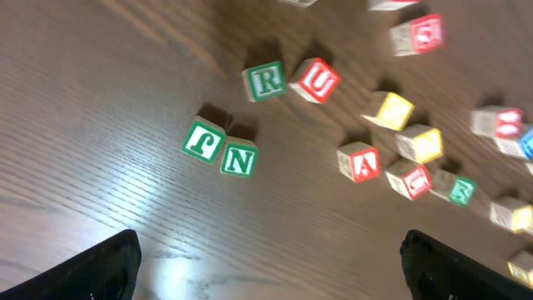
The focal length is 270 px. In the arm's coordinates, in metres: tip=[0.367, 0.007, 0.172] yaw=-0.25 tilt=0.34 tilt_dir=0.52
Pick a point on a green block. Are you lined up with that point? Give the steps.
Green block: at (206, 137)
Where the gripper would land: (225, 151)
Offset right in the picture ≈ -0.016 m
Offset up in the picture ≈ 0.013 m
Picture right, in the arm's axes = (cos(yaw), sin(yaw)) = (cos(-0.25), sin(-0.25)) = (0.969, -0.247)
Picture up, in the arm's axes = (-sin(yaw), cos(yaw)) = (0.247, 0.969)
Move = offset right · picture right + offset up · picture up = -0.016 · (0.969, -0.247) + 0.013 · (0.247, 0.969) = (-0.012, 0.017) m
New position = tip + move = (0.367, 0.007) + (-0.012, 0.017) = (0.355, 0.024) m
Distance to move = √((-0.012)² + 0.017²) = 0.021 m
Lined up (within 0.02 m)? 0.021 ≥ 0.02, so no
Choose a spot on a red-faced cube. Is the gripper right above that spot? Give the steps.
Red-faced cube: at (358, 155)
Where the gripper would land: (225, 151)
Offset right in the picture ≈ 0.130 m
Offset up in the picture ≈ -0.009 m
Picture right, in the arm's axes = (cos(yaw), sin(yaw)) = (cos(-0.25), sin(-0.25)) = (0.969, -0.247)
Picture up, in the arm's axes = (-sin(yaw), cos(yaw)) = (0.247, 0.969)
Move = offset right · picture right + offset up · picture up = 0.130 · (0.969, -0.247) + (-0.009) · (0.247, 0.969) = (0.124, -0.041) m
New position = tip + move = (0.367, 0.007) + (0.124, -0.041) = (0.491, -0.034) m
Distance to move = √(0.124² + (-0.041)²) = 0.131 m
Lined up (within 0.02 m)? 0.131 ≥ 0.02, so no
